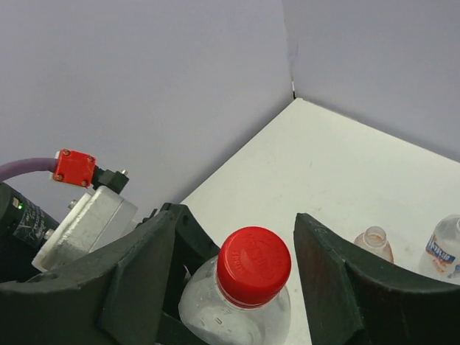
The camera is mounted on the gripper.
What distance separates the bright red bottle cap at pixel x=253, y=268 from the camera, in inches? Number only.

5

